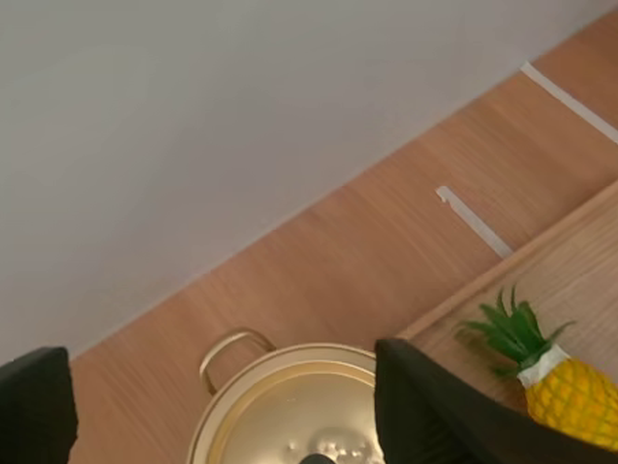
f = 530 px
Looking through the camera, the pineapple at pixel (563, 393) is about 34.5 cm away.
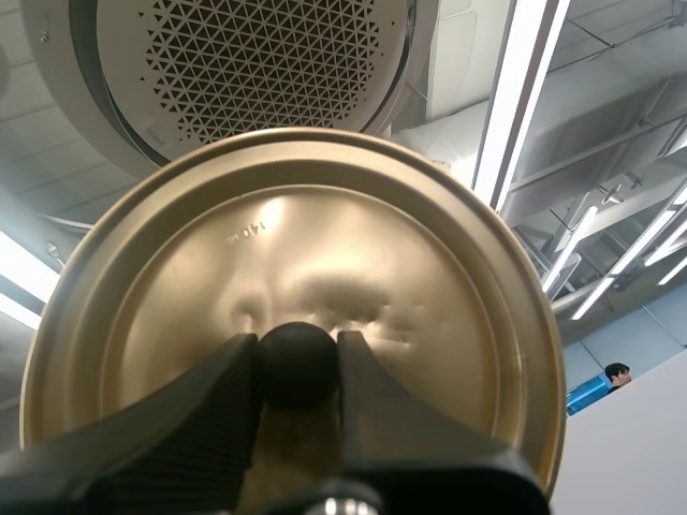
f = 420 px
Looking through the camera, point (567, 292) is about 468.6 cm away.
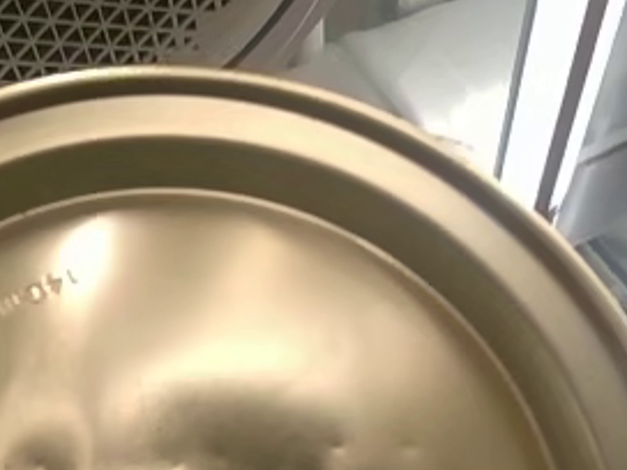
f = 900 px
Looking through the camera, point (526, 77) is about 186.2 cm away.
